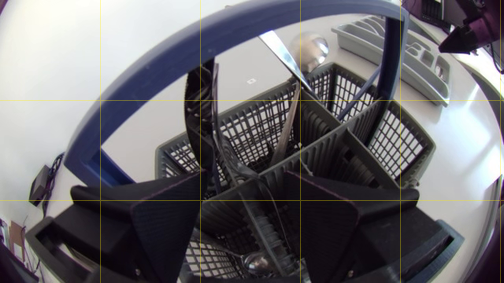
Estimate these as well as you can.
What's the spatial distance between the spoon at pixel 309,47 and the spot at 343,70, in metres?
0.047
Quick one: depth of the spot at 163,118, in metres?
0.387
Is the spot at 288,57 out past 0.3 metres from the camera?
No.
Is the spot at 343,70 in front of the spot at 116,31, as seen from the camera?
Yes.
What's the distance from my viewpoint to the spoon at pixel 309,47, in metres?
0.169
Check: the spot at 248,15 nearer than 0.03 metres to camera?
No.
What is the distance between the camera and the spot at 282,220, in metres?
0.188
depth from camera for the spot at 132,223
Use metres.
0.039
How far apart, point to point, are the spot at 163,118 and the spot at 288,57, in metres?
0.330
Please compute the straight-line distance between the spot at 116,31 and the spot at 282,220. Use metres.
0.618
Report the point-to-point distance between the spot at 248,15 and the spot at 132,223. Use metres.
0.068
